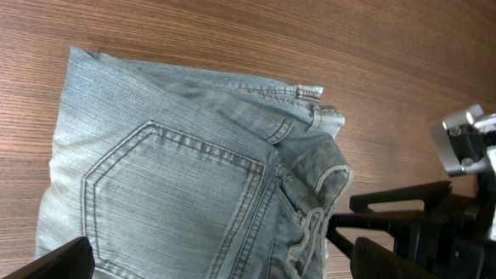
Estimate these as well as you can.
Q: Are you pointing at the denim @ (x=202, y=173) closely enough that the miss is under 1.1 inches? Yes or no?
A: no
Q: Give me the range from the camera to the denim @ (x=202, y=173). I need it in inches.
A: It's about 10.5 inches away.
